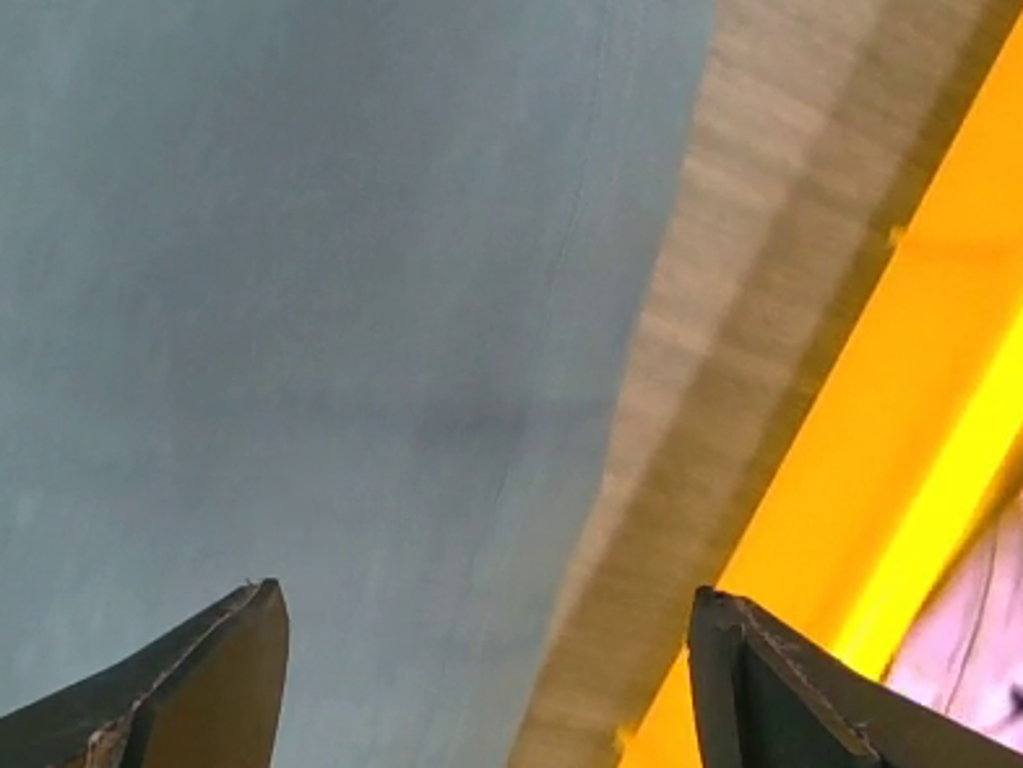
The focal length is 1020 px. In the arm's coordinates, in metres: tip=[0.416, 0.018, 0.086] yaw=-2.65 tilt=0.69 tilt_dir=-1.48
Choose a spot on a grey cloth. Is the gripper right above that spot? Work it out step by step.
Grey cloth: pixel (160, 238)
Where the gripper would land: (396, 507)
Gap right in the picture: about -0.043 m
Gap up in the picture: about 0.054 m
Picture right, in the arm's axes = (cos(yaw), sin(yaw)) = (cos(-2.65), sin(-2.65)) = (-0.882, -0.472)
Picture up, in the arm's axes = (-sin(yaw), cos(yaw)) = (0.472, -0.882)
Move = gap right * picture right + gap up * picture up = -0.043 * (-0.882, -0.472) + 0.054 * (0.472, -0.882) = (0.063, -0.027) m
New position = tip + move = (0.416, 0.018) + (0.063, -0.027) = (0.479, -0.009) m
Length of the move = sqrt(0.063^2 + (-0.027)^2) = 0.069 m
Lined up (within 0.02 m)? 0.069 >= 0.02, so no
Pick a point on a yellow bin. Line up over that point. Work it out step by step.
Yellow bin: pixel (987, 347)
Where the gripper would land: (396, 507)
Gap right in the picture: about 0.091 m
Gap up in the picture: about 0.036 m
Picture right, in the arm's axes = (cos(yaw), sin(yaw)) = (cos(-2.65), sin(-2.65)) = (-0.882, -0.472)
Picture up, in the arm's axes = (-sin(yaw), cos(yaw)) = (0.472, -0.882)
Move = gap right * picture right + gap up * picture up = 0.091 * (-0.882, -0.472) + 0.036 * (0.472, -0.882) = (-0.063, -0.075) m
New position = tip + move = (0.416, 0.018) + (-0.063, -0.075) = (0.353, -0.057) m
Length of the move = sqrt((-0.063)^2 + (-0.075)^2) = 0.098 m
Lined up already (within 0.02 m)? 0.098 >= 0.02, so no
